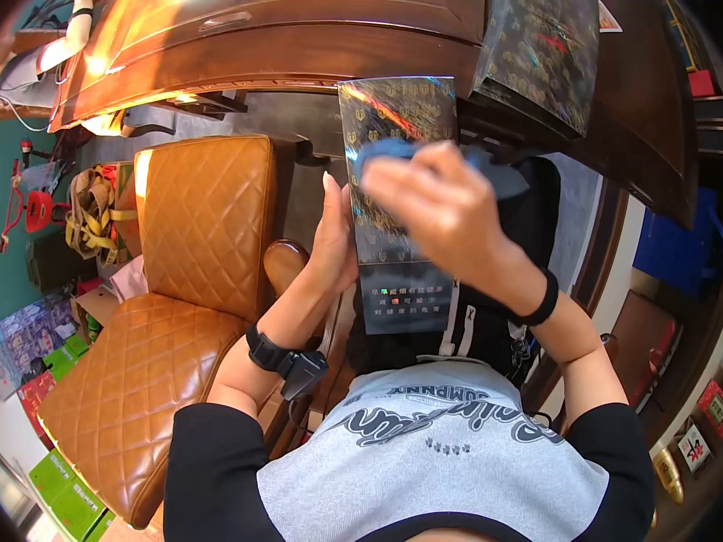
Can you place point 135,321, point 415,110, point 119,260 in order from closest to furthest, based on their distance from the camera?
point 415,110
point 135,321
point 119,260

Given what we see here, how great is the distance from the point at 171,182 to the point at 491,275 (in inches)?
27.69

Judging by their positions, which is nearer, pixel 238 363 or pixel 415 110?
pixel 415 110

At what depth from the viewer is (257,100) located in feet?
2.87

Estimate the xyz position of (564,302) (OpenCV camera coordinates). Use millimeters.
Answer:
(211, 32, 230)

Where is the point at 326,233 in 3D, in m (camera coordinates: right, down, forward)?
(-0.033, -0.035, 0.260)

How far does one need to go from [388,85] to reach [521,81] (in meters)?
0.11

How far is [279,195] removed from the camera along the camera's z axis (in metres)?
0.57

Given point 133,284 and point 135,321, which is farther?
point 133,284

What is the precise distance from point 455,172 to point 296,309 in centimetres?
21.1

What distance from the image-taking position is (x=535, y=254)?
462mm

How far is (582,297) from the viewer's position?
2.663 ft

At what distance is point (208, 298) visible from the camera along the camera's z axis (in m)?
0.63

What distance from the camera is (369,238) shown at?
0.39 m

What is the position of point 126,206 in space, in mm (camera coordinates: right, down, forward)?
(-1138, -313, 960)

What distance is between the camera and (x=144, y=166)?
1.783 ft

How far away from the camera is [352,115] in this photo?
213mm

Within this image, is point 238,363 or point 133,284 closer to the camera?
point 238,363

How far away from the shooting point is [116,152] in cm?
104.1

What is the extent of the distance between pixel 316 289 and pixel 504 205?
39.0cm

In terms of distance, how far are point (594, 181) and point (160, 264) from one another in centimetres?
154.9

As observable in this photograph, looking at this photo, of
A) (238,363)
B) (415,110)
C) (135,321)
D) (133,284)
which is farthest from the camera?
(133,284)

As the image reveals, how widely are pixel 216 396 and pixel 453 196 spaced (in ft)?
1.00
